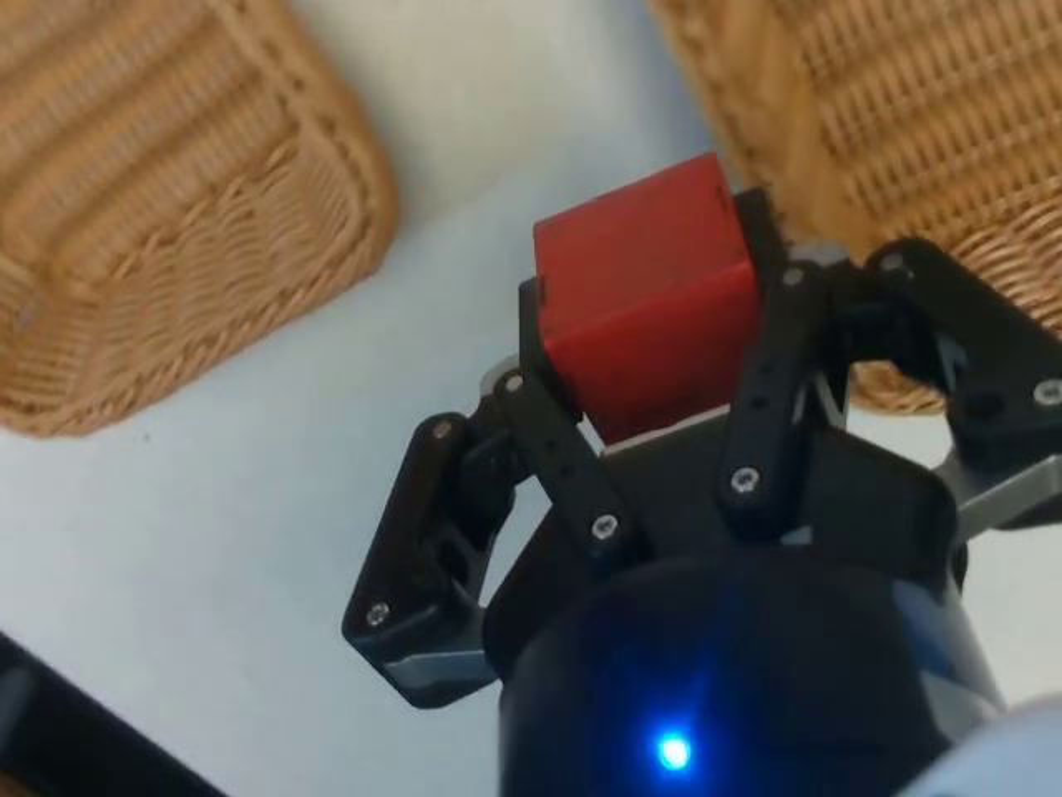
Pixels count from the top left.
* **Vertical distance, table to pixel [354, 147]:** 7 centimetres
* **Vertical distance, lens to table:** 34 centimetres
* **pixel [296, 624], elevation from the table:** 0 centimetres
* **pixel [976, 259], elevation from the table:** 2 centimetres
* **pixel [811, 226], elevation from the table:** 5 centimetres
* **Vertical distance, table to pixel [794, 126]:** 4 centimetres
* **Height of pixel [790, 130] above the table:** 4 centimetres
